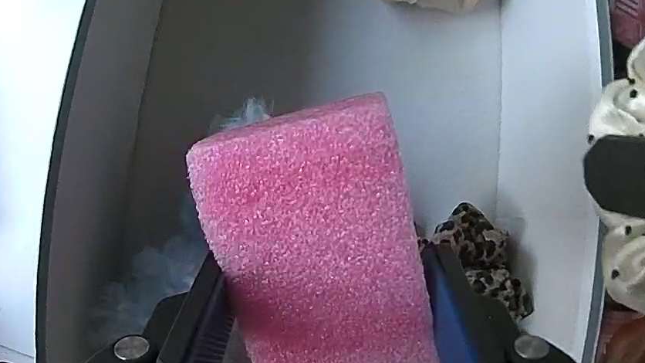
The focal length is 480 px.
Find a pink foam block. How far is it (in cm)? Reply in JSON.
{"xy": [312, 237], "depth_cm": 10.1}
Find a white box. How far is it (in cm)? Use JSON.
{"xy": [543, 43], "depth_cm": 22.5}
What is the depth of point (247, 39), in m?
0.246
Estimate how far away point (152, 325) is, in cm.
8.6
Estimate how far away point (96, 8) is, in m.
0.143
